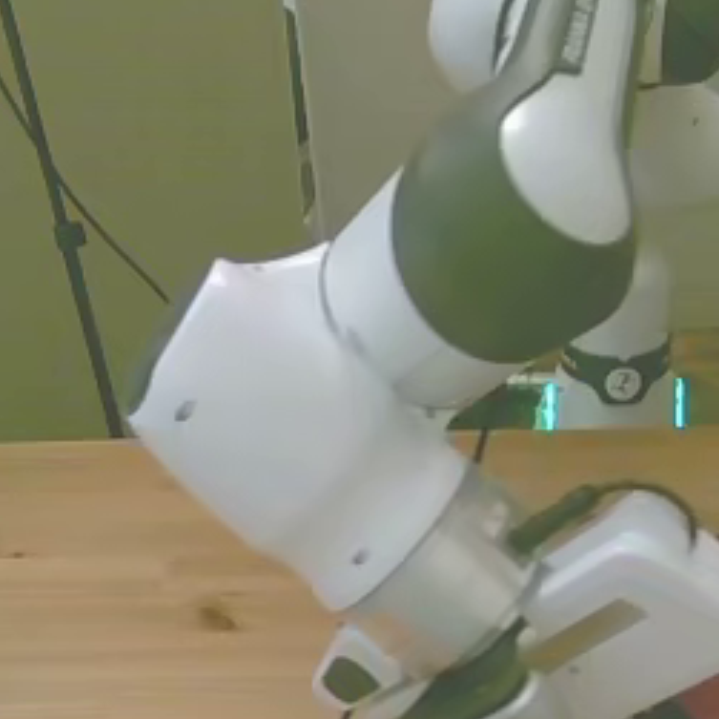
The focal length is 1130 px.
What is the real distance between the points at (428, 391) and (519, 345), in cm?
5.3
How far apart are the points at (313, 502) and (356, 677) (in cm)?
10.5
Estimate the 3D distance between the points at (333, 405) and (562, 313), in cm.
9.2
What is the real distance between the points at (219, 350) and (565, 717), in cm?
21.7
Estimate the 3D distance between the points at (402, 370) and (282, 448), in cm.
7.4
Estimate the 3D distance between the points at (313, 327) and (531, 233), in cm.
9.2
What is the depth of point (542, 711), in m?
0.499
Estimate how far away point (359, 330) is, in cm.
46.8
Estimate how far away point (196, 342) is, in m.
0.416
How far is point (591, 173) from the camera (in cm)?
42.0
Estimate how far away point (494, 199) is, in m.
0.406
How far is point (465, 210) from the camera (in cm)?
40.8
